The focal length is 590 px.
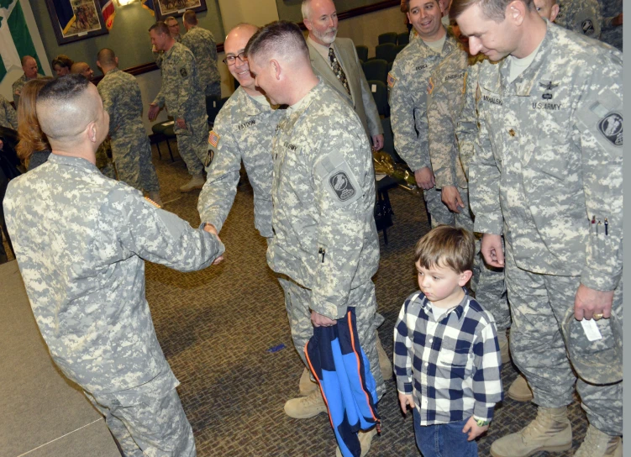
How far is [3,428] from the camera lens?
2605mm

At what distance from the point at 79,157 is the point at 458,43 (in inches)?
83.9

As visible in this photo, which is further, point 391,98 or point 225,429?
point 391,98

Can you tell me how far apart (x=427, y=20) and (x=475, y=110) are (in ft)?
3.63

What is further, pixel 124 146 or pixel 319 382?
pixel 124 146

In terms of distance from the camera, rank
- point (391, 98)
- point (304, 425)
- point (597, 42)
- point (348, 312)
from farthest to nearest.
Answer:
1. point (391, 98)
2. point (304, 425)
3. point (348, 312)
4. point (597, 42)

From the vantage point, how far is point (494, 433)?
2645 mm

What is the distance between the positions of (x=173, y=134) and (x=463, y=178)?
5545 millimetres

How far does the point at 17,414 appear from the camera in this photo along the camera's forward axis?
2684 mm

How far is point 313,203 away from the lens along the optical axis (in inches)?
90.5

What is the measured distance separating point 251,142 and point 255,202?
0.33 meters

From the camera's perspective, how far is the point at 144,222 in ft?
6.46

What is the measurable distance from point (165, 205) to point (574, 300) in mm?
5102

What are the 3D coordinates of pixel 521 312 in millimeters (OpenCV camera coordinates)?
(819, 332, 2340)

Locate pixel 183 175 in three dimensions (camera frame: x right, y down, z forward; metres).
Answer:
(-1.70, -0.69, 7.57)

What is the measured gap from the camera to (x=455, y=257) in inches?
80.9

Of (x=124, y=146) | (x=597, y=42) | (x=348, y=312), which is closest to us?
(x=597, y=42)

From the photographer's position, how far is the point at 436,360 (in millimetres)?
2088

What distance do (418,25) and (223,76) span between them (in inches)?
273

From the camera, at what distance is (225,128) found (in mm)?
2803

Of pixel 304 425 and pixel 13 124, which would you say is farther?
pixel 13 124

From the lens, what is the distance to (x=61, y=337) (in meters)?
2.09

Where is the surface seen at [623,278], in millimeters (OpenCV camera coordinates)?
(951, 155, 1819)
